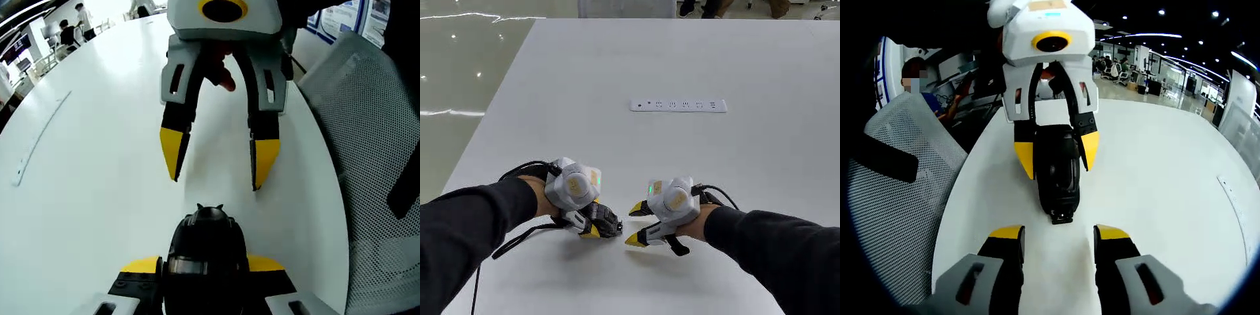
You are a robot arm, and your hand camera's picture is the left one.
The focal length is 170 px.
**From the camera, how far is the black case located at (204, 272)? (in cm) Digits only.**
6

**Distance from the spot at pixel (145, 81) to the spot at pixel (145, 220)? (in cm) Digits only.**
28

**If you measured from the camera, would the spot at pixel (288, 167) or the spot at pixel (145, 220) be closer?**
spot at pixel (145, 220)

